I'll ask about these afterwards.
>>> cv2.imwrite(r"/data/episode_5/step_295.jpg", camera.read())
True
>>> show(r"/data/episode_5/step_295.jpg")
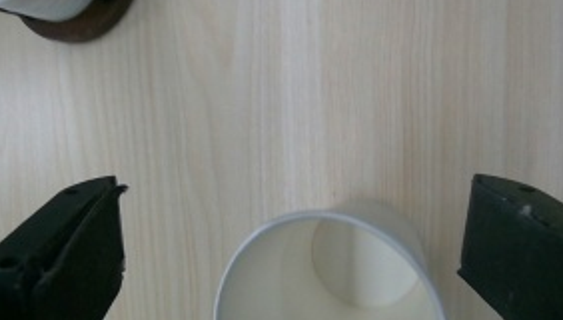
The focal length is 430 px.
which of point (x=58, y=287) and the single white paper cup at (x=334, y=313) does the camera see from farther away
The single white paper cup at (x=334, y=313)
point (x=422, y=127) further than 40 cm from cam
No
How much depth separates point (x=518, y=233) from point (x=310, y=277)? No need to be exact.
14 cm
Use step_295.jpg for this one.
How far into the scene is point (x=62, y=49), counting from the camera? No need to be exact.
28 cm
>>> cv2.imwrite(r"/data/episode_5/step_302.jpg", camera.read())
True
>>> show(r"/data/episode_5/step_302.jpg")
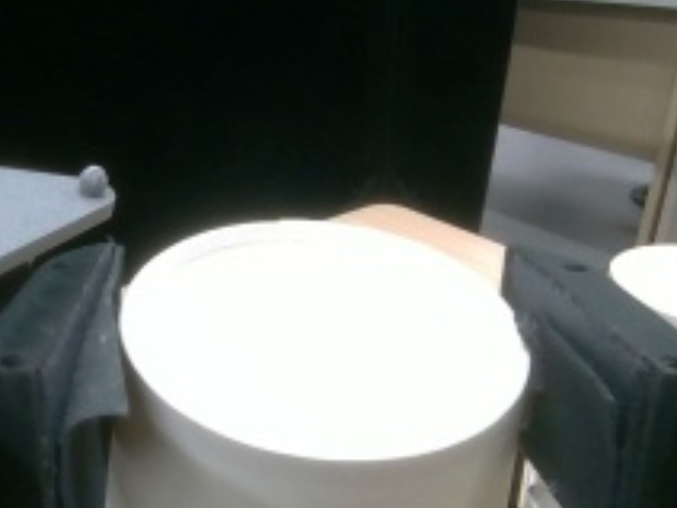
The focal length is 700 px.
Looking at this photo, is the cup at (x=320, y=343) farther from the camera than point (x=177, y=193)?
No
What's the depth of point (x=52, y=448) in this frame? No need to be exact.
7 cm
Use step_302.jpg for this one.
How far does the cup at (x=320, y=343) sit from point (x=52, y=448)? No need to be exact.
3 cm
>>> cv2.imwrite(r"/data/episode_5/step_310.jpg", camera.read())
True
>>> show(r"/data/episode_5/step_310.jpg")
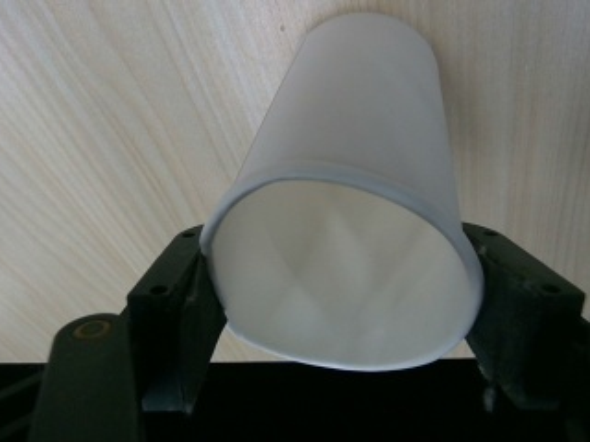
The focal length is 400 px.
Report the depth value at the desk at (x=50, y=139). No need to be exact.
19 cm
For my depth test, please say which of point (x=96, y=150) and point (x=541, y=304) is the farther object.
Point (x=96, y=150)
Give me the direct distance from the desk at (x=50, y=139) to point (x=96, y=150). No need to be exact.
2 cm
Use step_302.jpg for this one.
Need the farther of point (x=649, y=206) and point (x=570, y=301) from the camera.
Point (x=649, y=206)
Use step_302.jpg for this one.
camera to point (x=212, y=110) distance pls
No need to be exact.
118 cm
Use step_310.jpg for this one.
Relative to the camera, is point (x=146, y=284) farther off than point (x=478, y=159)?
No
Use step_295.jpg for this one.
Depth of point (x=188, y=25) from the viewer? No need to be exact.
24 cm
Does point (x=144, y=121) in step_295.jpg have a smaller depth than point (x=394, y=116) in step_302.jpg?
Yes
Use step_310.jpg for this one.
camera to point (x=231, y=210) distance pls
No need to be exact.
8 cm
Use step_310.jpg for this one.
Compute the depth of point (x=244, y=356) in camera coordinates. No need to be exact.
30 cm
